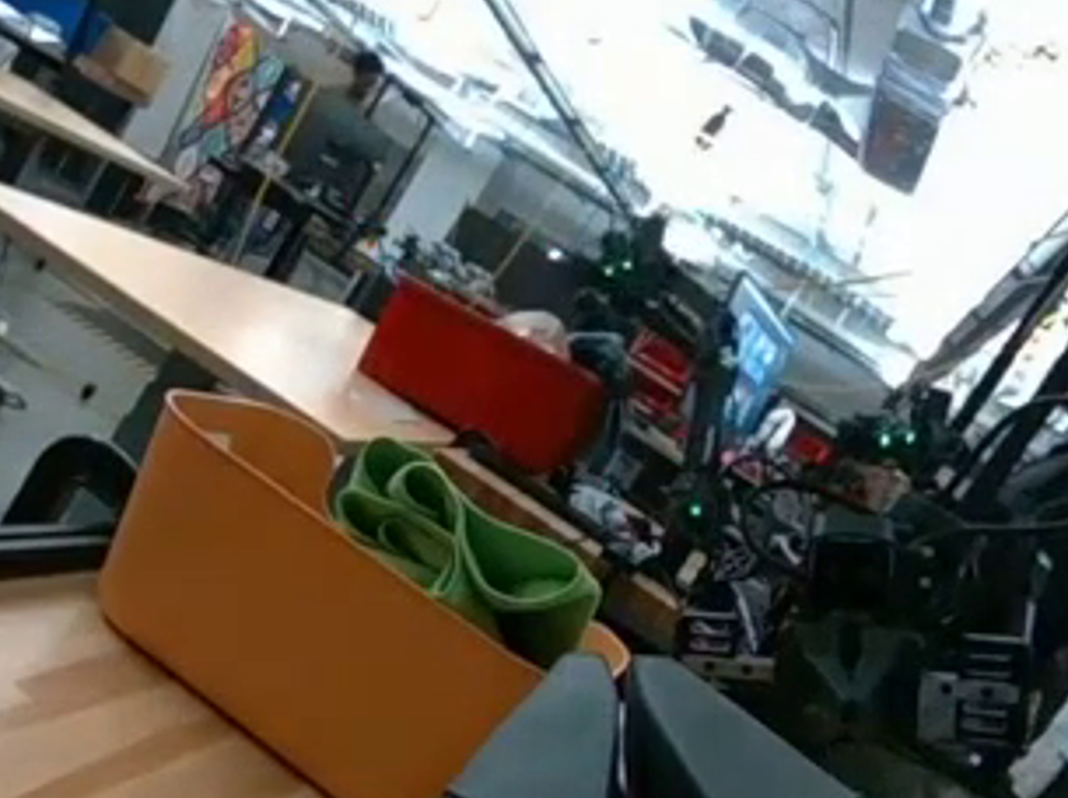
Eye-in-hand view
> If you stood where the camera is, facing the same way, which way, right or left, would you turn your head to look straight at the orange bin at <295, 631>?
Left
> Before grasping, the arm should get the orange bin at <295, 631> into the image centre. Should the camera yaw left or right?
Left
